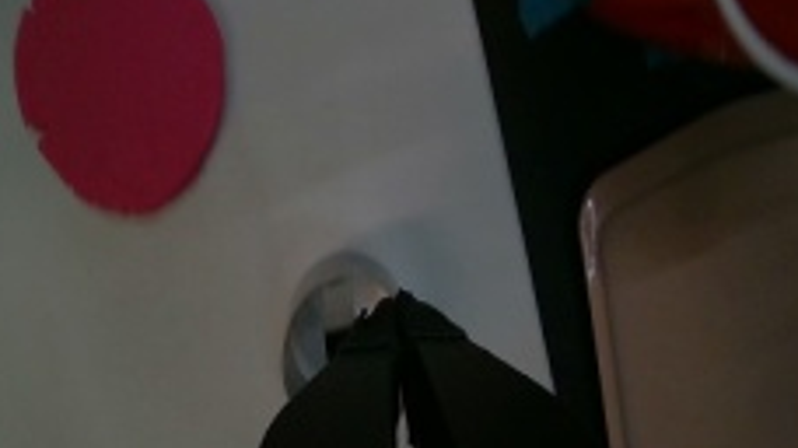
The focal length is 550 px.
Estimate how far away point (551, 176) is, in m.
0.244
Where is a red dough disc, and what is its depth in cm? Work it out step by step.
Pixel: (120, 82)
Edge pixels: (15, 82), (222, 82)
Span in the image = 222 - 15 = 207 px
Physical span ~ 8.5 cm
Depth = focal length * physical span / span in the image = 550 * 8.5 / 207 = 22.6 cm
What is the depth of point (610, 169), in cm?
24.3
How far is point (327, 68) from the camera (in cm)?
23.3
